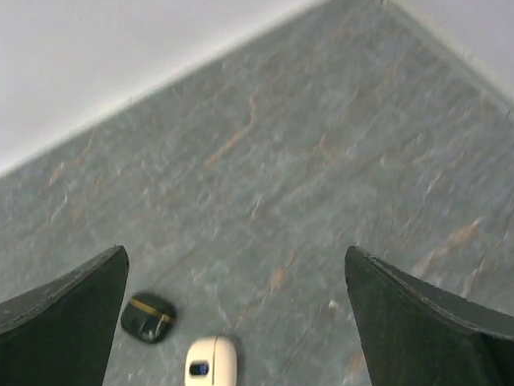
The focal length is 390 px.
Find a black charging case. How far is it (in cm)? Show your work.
Location: (148, 317)
Edges: (137, 339), (158, 297)
Span in pixels = sqrt((158 - 137)**2 + (339 - 297)**2) = 47 px
True span ~ 4.3 cm
Distance from the camera = focal length * true span / span in pixels = 390 * 4.3 / 47 = 35.7 cm
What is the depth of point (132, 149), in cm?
51.3
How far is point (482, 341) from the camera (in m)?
0.066
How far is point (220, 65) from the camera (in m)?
0.539
